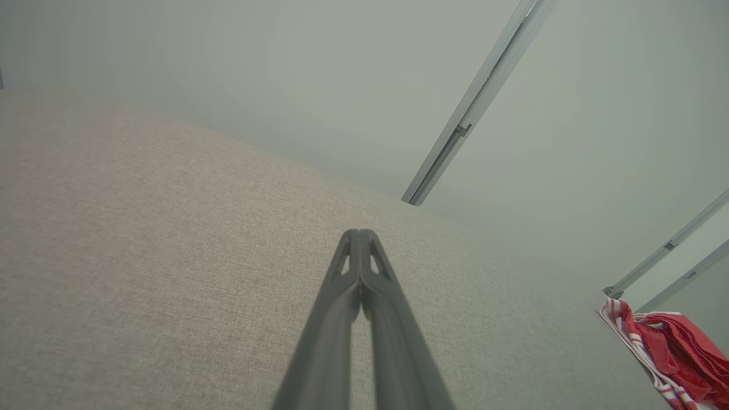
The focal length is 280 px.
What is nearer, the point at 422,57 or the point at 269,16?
the point at 269,16

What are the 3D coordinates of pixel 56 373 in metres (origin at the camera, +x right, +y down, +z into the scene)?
(-0.138, 0.080, 0.117)

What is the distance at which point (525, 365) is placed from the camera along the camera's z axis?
0.811 ft

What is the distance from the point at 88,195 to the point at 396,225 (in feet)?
0.972

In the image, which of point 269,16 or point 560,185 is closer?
point 269,16

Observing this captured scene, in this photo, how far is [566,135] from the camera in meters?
0.734

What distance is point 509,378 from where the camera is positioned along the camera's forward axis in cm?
22.7

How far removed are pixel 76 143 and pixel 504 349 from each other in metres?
0.433

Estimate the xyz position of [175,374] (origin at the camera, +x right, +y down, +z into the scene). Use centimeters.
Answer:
(-9.4, 9.0, 13.8)

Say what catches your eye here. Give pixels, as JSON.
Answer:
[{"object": "garment", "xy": [672, 348]}]

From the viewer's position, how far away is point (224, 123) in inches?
24.46

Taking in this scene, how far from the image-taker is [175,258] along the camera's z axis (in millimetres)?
189

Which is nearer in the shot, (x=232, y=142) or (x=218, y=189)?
(x=218, y=189)

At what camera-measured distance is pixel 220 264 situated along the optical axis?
7.88 inches

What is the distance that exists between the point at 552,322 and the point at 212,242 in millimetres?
379

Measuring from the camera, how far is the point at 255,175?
1.072ft

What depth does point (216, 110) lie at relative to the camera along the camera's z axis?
1.987 feet

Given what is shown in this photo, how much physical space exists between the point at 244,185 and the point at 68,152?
147mm
